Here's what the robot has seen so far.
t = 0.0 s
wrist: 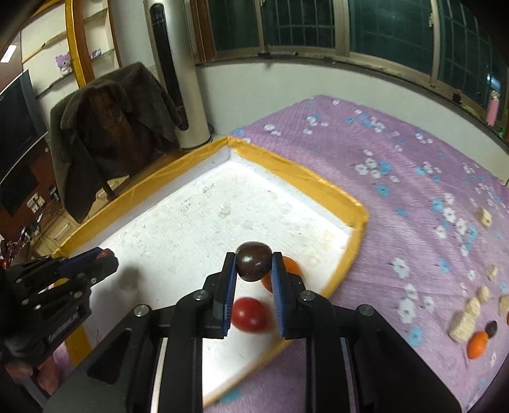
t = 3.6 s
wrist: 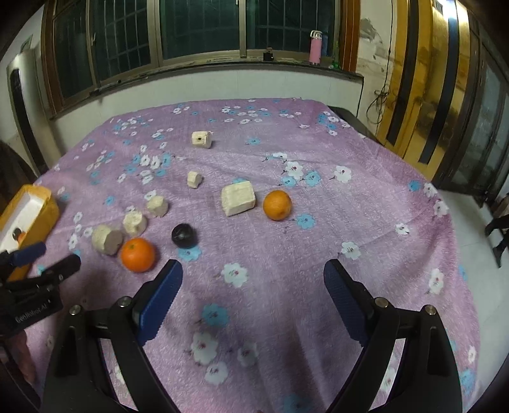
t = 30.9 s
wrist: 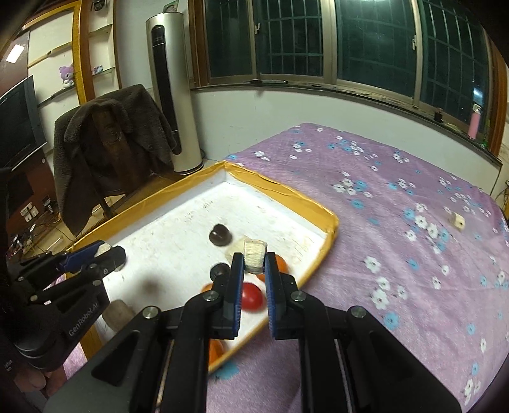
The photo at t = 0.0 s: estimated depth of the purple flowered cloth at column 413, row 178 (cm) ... 23.2
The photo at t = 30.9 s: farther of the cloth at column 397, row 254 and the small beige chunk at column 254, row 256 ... cloth
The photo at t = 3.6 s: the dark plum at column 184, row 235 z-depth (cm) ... 17.3
